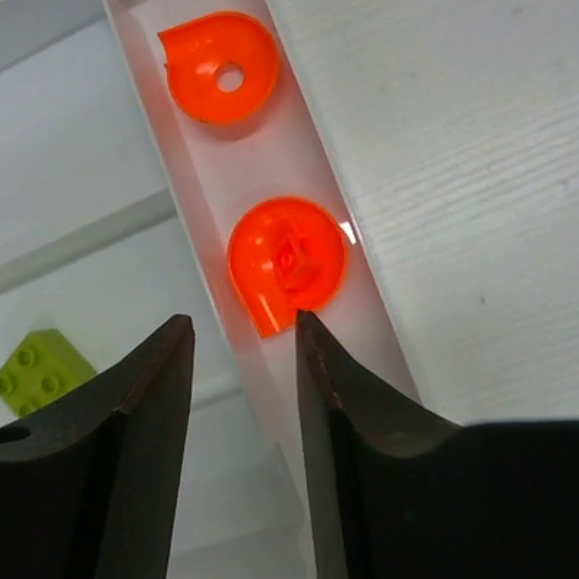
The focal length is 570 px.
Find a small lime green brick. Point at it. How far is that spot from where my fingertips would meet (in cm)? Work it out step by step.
Where the fingertips would meet: at (243, 325), depth ≈ 14.9 cm
Small lime green brick: at (45, 369), depth ≈ 23.7 cm
Forward = object depth - fingertip depth = 23.7 - 14.9 = 8.8 cm
Right of the fingertips ≈ -8.6 cm
Down from the fingertips ≈ 3.0 cm
Straight-line distance = √(forward² + right² + down²) = √(8.8² + (-8.6)² + 3.0²) = 12.7 cm
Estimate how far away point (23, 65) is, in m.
0.273
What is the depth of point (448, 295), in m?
0.226
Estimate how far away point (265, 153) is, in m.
0.244
